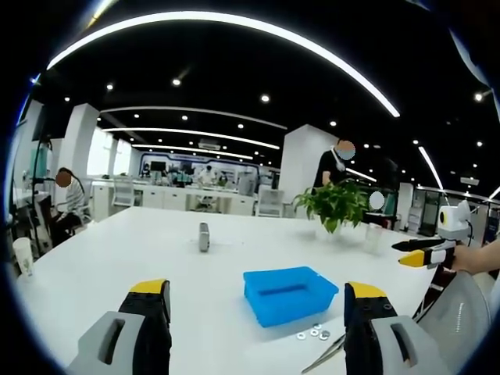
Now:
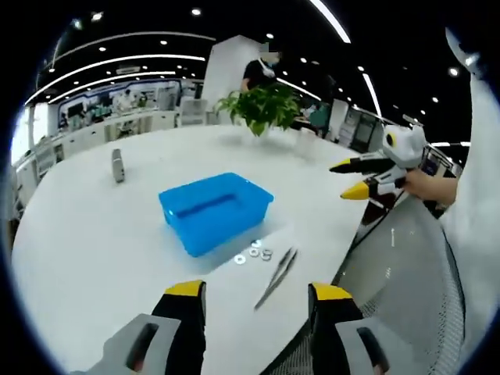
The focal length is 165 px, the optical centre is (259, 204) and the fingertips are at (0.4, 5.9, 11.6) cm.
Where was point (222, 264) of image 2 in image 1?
[285, 336]
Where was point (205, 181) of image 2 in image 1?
[284, 270]
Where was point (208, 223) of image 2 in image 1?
[281, 304]
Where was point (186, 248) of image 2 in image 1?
[258, 319]
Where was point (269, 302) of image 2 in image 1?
[316, 370]
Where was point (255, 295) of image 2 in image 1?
[305, 364]
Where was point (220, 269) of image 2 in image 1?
[283, 340]
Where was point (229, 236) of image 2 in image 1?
[296, 317]
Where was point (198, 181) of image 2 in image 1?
[279, 270]
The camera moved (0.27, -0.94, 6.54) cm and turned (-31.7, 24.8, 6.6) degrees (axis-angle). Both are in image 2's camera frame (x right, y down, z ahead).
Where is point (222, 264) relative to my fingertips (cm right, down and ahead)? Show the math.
Match in image 1: (285, 336)
Lens distortion: too large to triangulate
Depth ≈ 21.7 cm
Right of the camera ≈ -5.2 cm
Down from the camera ≈ 8.5 cm
Offset = (right, down, depth) − fingertips = (-5.2, 8.5, 21.7) − (0.4, 5.9, 11.6) = (-5.6, 2.6, 10.1) cm
Would the fingertips close on that exact spot? no
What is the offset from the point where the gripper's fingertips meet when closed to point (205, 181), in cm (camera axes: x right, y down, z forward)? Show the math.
Match in image 1: (284, 270)
Lens distortion: small
With the camera's turn undone = (284, 270) rotated by (31.7, -24.8, -6.6) degrees = (212, 175)
Shift in x = 212 − 205 = 7 px, too small to triangulate
Depth ≈ 29.7 cm
Right of the camera ≈ -10.2 cm
Down from the camera ≈ -4.2 cm
Offset = (right, down, depth) − fingertips = (-10.2, -4.2, 29.7) − (0.4, 5.9, 11.6) = (-10.6, -10.1, 18.1) cm
Would the fingertips close on that exact spot? no
